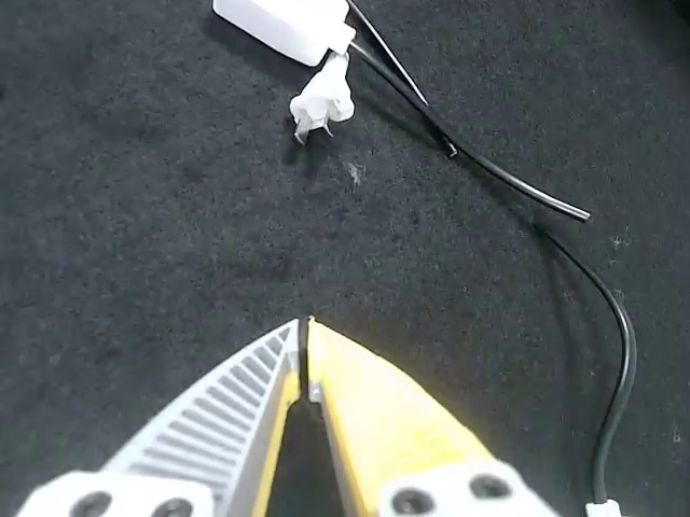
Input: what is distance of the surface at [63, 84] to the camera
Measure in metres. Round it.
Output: It's about 0.17 m away.
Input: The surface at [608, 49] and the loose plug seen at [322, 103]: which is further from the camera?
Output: The surface at [608, 49] is the more distant one.
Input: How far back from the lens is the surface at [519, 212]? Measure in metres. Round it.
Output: The surface at [519, 212] sits about 0.23 m away.
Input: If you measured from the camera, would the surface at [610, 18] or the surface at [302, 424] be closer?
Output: The surface at [302, 424] sits closer.
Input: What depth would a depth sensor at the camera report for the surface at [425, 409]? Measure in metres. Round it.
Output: 0.10 m or so.
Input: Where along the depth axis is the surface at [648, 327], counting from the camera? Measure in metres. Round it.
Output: I'd say 0.23 m.
